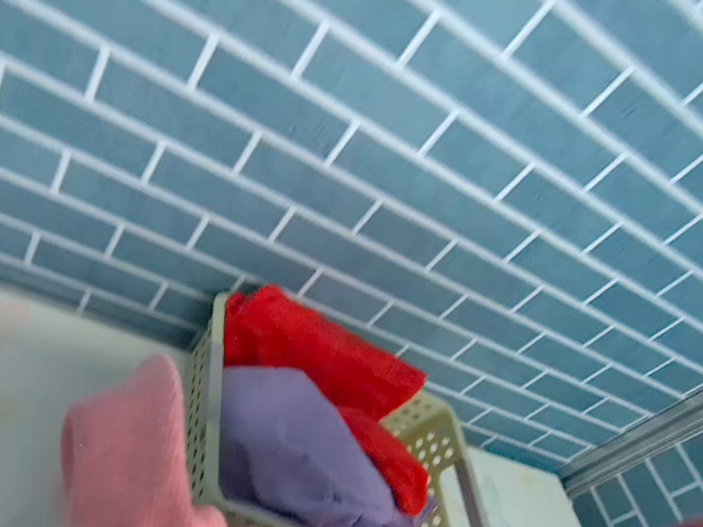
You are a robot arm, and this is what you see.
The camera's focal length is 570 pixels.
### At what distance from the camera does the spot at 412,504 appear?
~20.0 in.

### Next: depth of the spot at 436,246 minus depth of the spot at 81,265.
~4.5 in.

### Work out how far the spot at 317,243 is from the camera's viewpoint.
~21.4 in.

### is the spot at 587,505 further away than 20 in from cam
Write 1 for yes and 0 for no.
1

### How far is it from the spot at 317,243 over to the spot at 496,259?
~7.3 in.

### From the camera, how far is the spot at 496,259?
~24.4 in.

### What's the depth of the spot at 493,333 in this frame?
~27.5 in.

